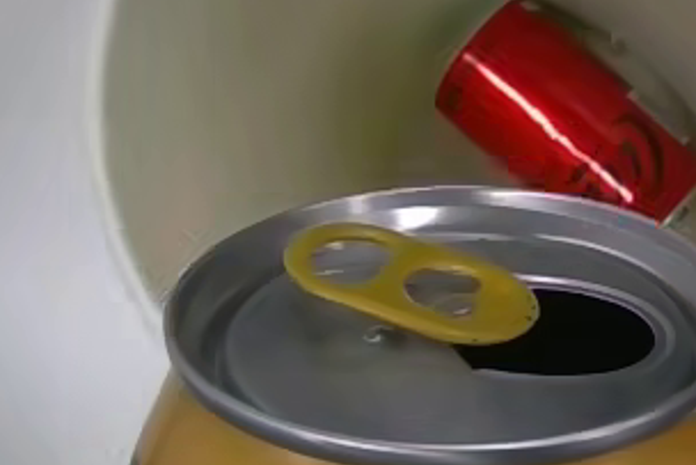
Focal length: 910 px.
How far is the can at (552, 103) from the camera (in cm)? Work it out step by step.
Real size ~ 11.8 cm
Endpoints: (474, 35), (682, 215)
Size in the image = sqrt((682 - 474)**2 + (215 - 35)**2) = 275 px
Depth = focal length * real size / size in the image = 910 * 11.8 / 275 = 39.0 cm
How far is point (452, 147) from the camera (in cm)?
44.7
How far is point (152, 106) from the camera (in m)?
0.260
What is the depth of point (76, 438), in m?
0.497
